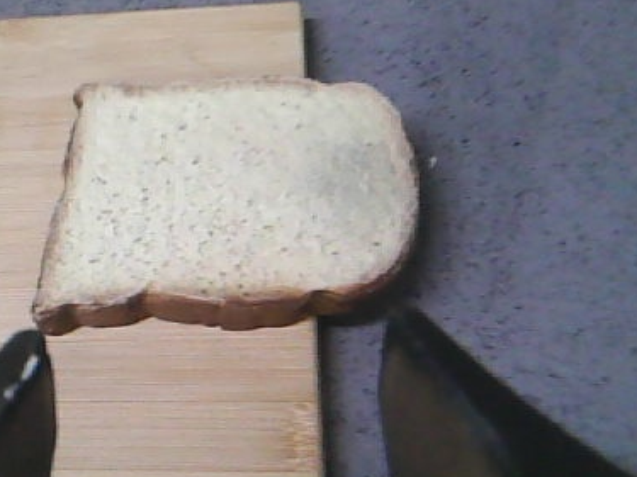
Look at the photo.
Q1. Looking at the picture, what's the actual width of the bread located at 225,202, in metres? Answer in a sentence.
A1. The width across the bread located at 225,202 works out to 0.136 metres.

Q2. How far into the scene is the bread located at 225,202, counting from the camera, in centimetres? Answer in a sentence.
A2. The bread located at 225,202 lies at roughly 31.6 centimetres from the camera.

